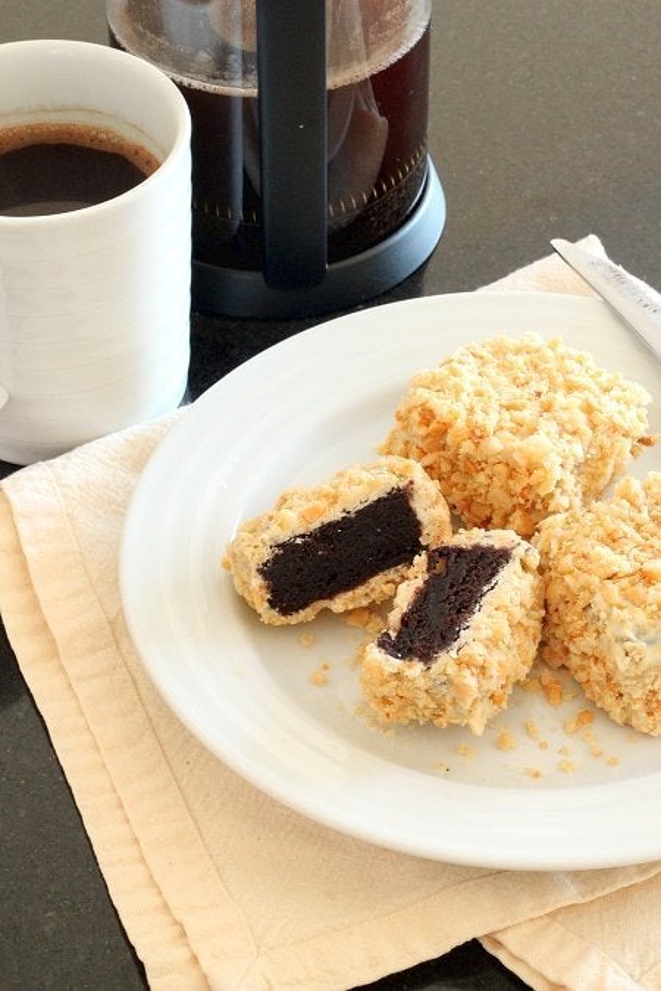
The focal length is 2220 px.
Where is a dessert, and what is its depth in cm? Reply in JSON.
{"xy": [520, 429], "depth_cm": 63.5}
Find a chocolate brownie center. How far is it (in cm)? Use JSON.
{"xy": [342, 552], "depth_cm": 62.5}
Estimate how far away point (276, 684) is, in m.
0.61
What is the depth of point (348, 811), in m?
0.57
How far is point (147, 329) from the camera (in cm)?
65.5
